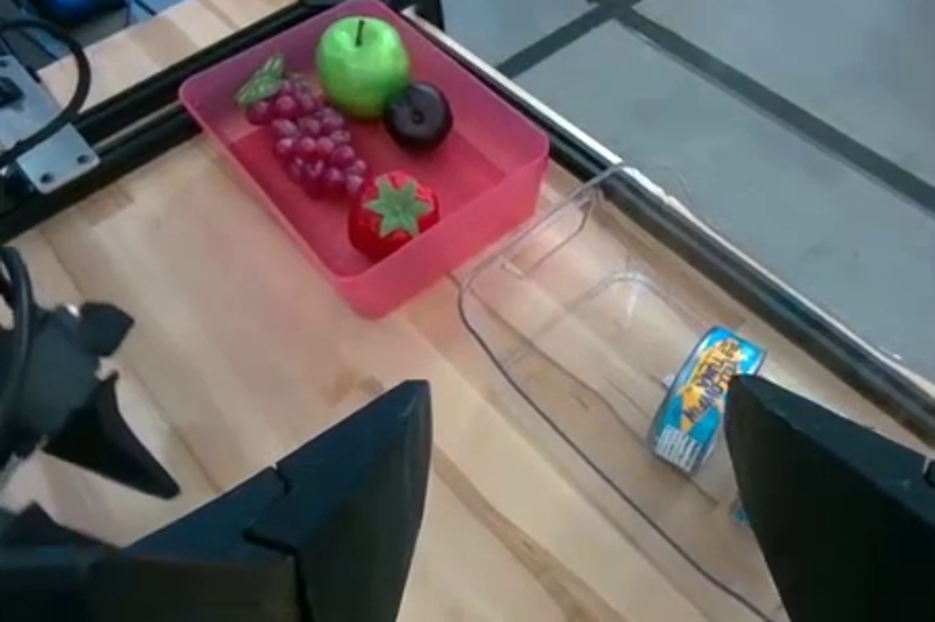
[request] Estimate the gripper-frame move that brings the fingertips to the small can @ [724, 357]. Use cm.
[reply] It's 9.6 centimeters to the right, 10.4 centimeters down and 24.0 centimeters forward in the gripper's frame.
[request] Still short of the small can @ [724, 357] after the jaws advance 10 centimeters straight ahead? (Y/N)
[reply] Y
